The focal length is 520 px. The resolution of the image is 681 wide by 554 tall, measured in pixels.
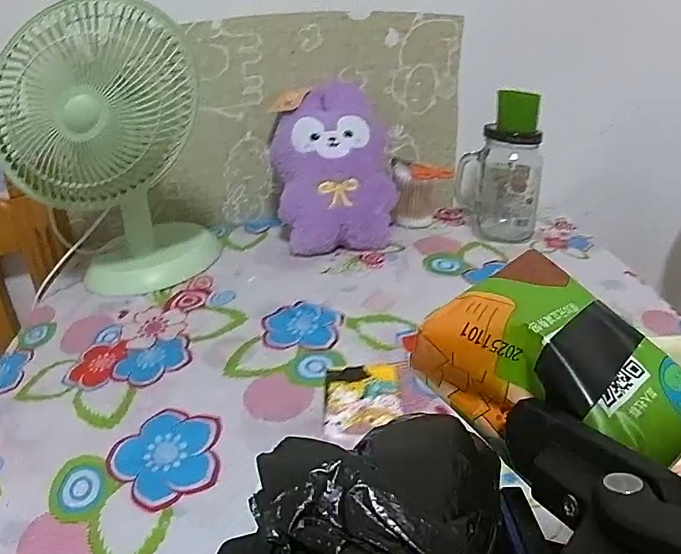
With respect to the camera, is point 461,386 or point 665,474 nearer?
point 665,474

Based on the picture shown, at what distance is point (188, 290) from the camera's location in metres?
0.536

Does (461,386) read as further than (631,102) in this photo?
No

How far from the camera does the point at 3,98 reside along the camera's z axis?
39.2cm

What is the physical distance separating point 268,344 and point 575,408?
0.356m

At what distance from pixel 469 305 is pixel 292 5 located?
23.79 inches

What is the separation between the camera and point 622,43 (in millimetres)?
645

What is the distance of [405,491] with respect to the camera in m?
0.083

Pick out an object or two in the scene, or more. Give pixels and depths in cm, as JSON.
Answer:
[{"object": "small toothpick jar", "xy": [417, 197], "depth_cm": 64.4}, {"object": "flowered tablecloth", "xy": [157, 381], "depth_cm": 39.7}, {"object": "green desk fan", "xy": [94, 130], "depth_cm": 41.8}, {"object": "small colourful packet", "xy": [362, 397], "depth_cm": 33.1}, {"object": "purple plush toy", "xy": [337, 171], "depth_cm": 57.8}]

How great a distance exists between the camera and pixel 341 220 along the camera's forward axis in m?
0.581

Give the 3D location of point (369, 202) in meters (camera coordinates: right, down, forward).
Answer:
(0.032, -0.086, 0.586)

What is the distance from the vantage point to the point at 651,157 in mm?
732

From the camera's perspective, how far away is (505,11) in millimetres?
621

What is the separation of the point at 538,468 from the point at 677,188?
890 mm

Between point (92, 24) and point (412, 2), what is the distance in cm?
40.5

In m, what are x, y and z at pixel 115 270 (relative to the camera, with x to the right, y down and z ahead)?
(-0.259, -0.015, 0.552)

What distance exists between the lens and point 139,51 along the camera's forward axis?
1.333 ft
